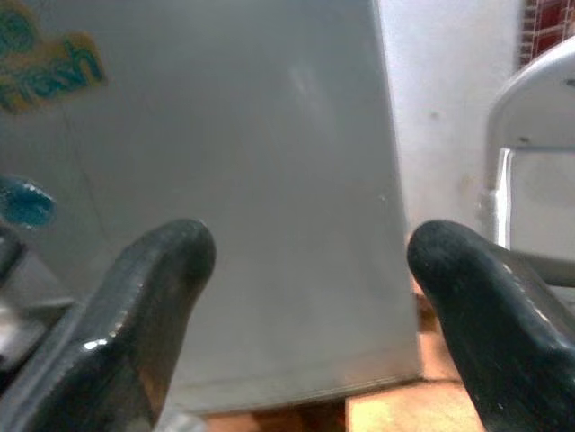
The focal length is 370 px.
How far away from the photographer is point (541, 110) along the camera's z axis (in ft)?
1.18

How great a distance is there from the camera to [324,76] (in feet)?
1.09

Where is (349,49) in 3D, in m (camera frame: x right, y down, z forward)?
(0.054, -0.145, 0.319)

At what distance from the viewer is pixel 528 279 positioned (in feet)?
0.22

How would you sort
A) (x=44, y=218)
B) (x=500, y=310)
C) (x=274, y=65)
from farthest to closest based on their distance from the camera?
(x=44, y=218), (x=274, y=65), (x=500, y=310)

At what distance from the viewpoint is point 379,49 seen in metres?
0.32

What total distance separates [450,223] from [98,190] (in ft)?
1.27

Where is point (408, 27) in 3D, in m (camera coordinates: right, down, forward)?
(0.229, -0.355, 0.691)

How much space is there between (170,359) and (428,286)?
6.5 centimetres

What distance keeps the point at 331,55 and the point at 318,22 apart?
2.9 cm

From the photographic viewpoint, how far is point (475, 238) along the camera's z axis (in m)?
0.08

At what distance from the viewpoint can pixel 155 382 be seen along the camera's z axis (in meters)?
0.07

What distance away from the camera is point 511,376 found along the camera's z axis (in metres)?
0.06

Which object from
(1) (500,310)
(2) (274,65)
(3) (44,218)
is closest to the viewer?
(1) (500,310)

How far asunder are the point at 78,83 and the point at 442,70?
0.66 meters

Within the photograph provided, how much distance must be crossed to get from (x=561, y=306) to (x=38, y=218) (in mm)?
483

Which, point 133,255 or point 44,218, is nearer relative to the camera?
point 133,255

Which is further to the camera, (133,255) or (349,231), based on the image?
(349,231)

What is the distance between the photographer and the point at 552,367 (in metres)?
0.06

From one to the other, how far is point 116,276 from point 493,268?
0.238 ft

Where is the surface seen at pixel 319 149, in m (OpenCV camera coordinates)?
(0.031, -0.065, 0.372)

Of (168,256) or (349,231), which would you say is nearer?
(168,256)

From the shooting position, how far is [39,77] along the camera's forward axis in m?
0.32
